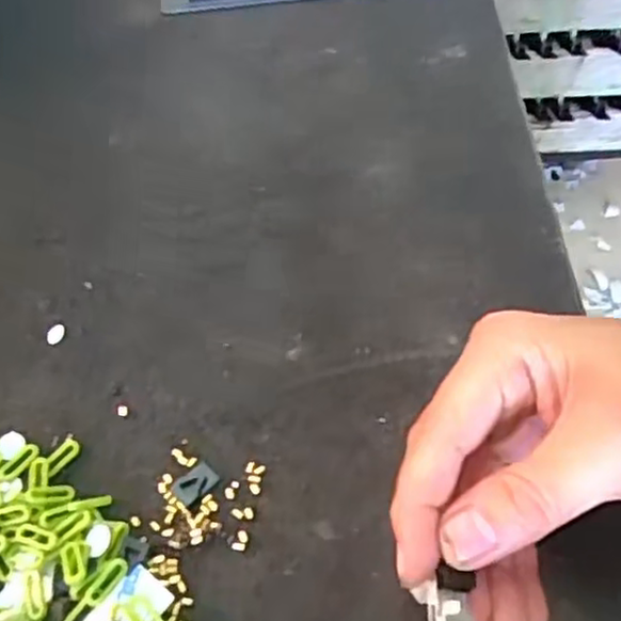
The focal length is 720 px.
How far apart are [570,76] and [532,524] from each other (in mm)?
943

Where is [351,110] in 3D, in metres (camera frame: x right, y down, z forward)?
(0.023, -0.113, 0.407)

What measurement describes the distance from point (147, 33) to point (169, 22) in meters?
0.016

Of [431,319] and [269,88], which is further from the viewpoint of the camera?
[269,88]

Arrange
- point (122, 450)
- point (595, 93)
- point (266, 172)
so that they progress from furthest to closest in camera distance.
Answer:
point (595, 93) > point (266, 172) > point (122, 450)

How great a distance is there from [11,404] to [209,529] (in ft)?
0.354

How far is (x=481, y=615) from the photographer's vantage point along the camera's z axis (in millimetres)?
259

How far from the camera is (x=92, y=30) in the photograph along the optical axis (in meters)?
0.443

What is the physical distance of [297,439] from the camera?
0.316 m

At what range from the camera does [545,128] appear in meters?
1.123

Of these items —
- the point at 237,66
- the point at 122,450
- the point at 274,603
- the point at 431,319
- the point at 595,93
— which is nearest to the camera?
the point at 274,603

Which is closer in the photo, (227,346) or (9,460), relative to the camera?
(9,460)

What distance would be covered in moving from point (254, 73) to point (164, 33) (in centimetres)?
6.9

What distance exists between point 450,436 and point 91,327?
0.180 m

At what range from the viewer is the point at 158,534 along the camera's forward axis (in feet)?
0.960

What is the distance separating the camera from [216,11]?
1.480ft

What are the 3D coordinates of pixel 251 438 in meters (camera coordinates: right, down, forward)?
(-0.026, 0.055, 0.315)

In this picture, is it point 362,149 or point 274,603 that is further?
point 362,149

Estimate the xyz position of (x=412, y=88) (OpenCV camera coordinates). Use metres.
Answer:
(0.057, -0.126, 0.412)

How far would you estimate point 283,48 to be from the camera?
1.422 ft

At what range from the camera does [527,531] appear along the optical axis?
0.243 m

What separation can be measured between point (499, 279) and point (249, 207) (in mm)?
130

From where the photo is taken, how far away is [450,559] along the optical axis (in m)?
0.243
